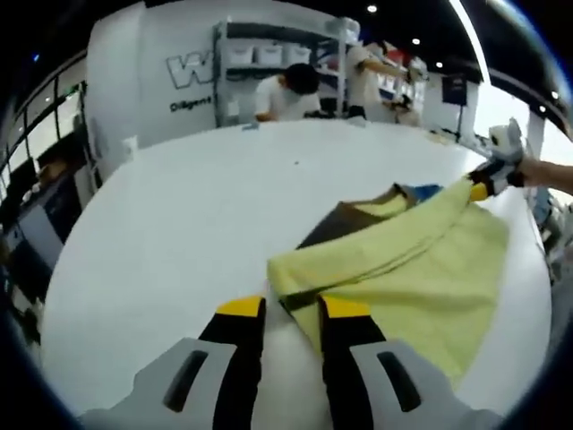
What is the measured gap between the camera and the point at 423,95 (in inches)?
123.27

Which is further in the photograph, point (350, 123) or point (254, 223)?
point (350, 123)

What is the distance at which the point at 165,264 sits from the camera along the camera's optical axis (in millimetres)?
156

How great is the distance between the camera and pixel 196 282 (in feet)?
0.47

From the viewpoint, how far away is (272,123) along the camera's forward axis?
835 mm

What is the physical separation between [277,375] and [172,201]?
0.882 feet

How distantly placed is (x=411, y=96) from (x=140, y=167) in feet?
15.05

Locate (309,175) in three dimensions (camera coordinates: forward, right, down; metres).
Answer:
(0.324, 0.033, -0.070)

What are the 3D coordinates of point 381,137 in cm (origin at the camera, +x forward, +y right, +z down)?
(69.4, 38.7, -33.0)

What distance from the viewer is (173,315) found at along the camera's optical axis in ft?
0.38

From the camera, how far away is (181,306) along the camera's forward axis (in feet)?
0.40

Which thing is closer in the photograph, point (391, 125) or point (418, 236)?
point (418, 236)

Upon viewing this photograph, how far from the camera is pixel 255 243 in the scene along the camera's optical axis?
7.37 inches

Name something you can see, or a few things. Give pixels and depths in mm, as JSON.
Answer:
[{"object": "white table", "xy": [197, 233], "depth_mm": 195}, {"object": "blue sheet", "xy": [421, 190], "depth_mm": 268}, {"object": "yellow-green garment", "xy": [421, 269], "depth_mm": 140}]

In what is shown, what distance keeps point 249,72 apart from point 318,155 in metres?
2.08

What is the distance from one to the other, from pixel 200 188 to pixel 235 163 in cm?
11.3

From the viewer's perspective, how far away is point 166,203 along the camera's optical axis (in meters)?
0.25

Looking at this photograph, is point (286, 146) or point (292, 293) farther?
point (286, 146)
